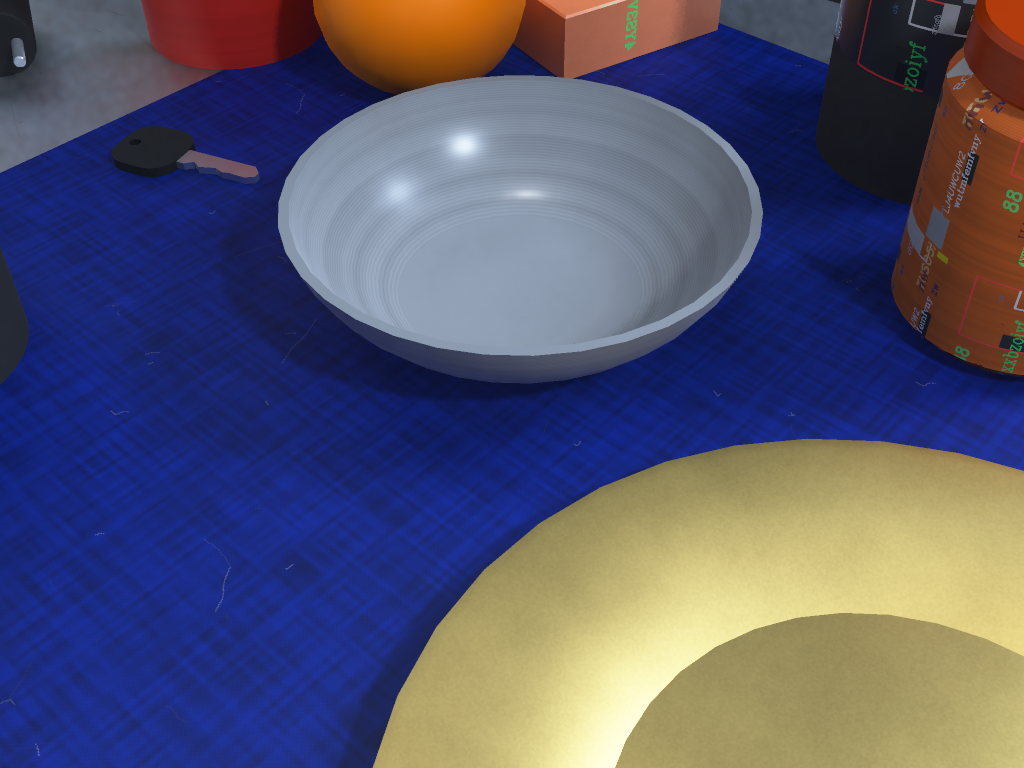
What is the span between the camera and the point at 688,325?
0.310 m

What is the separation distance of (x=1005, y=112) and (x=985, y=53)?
0.050 feet

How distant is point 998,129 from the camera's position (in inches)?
11.58

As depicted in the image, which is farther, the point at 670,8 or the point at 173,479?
the point at 670,8

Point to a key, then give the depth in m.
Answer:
[173,155], 0.418 m

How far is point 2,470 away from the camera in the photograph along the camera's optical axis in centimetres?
31.6

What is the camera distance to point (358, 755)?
25.6cm

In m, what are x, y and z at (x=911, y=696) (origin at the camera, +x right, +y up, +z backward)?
(0.086, -0.067, -0.260)

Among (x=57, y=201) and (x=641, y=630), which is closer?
(x=641, y=630)

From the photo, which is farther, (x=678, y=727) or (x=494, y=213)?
(x=494, y=213)

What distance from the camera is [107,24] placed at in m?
0.498

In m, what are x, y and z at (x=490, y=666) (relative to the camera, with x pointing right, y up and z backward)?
(-0.005, -0.060, -0.257)

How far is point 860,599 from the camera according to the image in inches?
10.94

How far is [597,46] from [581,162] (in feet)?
0.291

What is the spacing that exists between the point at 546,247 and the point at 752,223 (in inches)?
2.85

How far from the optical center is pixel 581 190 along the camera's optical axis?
0.389m

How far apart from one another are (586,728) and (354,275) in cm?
15.8

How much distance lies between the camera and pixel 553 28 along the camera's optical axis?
1.480 feet
